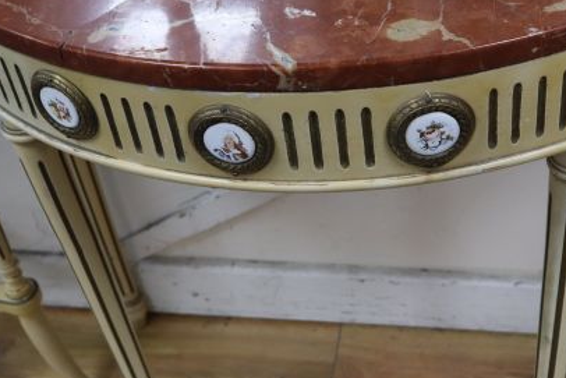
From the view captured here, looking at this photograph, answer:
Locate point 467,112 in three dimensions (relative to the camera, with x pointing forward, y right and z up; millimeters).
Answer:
(687, 121, 50)

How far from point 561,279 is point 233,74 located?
14.1 inches

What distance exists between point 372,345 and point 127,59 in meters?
0.82

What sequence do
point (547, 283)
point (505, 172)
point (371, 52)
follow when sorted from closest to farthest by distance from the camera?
point (371, 52)
point (547, 283)
point (505, 172)

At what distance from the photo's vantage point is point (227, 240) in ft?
4.69

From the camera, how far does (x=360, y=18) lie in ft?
2.28

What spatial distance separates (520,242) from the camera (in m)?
1.33

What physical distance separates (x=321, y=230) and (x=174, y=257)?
22 cm

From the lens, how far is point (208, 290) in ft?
4.85

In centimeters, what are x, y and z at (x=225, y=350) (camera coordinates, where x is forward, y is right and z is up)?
(146, -8, -22)

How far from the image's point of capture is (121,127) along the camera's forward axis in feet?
2.46

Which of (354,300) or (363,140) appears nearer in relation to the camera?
(363,140)

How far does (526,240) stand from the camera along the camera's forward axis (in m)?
1.32

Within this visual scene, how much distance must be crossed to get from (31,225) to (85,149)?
0.73 metres

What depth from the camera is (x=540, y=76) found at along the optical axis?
68 cm

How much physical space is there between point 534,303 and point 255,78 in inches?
32.0

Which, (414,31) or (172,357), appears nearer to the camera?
(414,31)

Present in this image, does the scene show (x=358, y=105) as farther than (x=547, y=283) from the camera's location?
No

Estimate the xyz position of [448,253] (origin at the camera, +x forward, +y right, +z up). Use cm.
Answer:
(136, 22, -8)

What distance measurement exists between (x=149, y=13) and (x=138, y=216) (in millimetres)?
712

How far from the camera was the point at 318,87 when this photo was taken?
2.22ft

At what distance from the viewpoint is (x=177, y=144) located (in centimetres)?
74

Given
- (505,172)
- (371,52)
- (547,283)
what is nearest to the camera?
(371,52)
